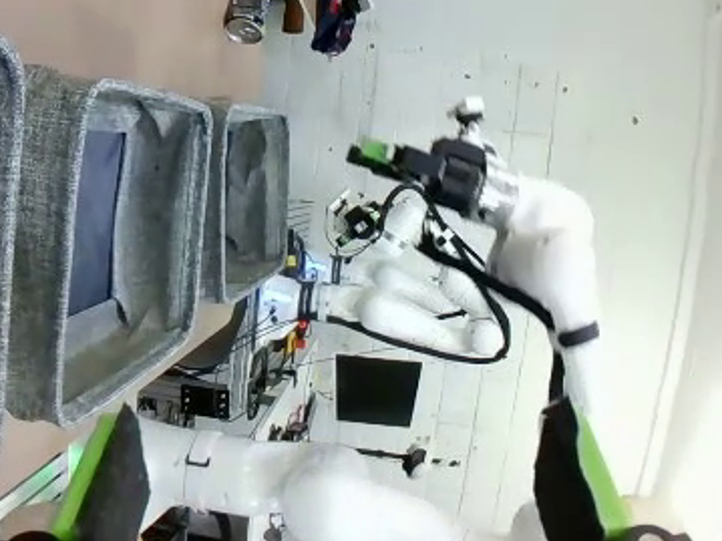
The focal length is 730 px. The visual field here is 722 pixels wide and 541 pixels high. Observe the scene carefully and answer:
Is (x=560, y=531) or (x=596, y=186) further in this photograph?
(x=596, y=186)

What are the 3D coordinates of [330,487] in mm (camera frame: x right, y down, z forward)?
(-36, 283, 921)

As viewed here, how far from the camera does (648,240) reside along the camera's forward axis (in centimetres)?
380.6

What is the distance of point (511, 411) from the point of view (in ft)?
12.850

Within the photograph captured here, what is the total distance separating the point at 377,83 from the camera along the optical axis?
3.808 m

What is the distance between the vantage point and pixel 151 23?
665mm

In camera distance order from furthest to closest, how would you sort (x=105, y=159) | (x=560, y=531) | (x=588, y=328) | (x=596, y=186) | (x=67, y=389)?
(x=596, y=186) > (x=588, y=328) > (x=105, y=159) > (x=67, y=389) > (x=560, y=531)

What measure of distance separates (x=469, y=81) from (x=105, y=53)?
3.414m

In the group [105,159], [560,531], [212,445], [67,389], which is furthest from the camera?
[212,445]

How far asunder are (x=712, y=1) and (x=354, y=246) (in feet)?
9.452

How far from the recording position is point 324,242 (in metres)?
2.557

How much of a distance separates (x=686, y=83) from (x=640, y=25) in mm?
410

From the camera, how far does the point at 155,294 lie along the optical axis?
0.673 metres

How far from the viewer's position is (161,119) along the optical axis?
2.103ft

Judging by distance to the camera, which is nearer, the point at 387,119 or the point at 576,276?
the point at 576,276

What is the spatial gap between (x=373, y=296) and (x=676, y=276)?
227.6cm

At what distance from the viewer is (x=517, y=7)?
3.718 metres

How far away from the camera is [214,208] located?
75.0 centimetres

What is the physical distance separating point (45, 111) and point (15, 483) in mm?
302

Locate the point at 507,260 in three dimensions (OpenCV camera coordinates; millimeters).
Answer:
(193, -12, 945)

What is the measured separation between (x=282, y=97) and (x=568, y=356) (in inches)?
125.30

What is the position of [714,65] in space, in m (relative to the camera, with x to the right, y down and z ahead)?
(1.938, -1.079, 3.534)
